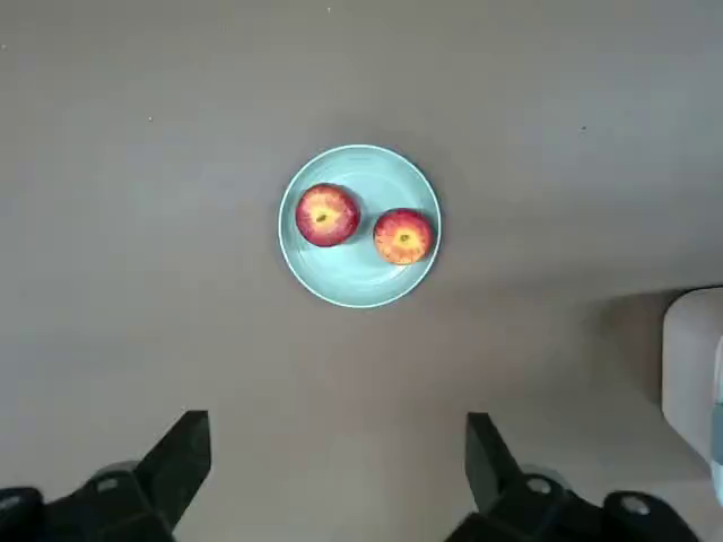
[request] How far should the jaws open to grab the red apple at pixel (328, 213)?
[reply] 69 mm.
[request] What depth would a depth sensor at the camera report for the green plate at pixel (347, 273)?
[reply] 564 mm.
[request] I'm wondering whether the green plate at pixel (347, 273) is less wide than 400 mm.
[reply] Yes.
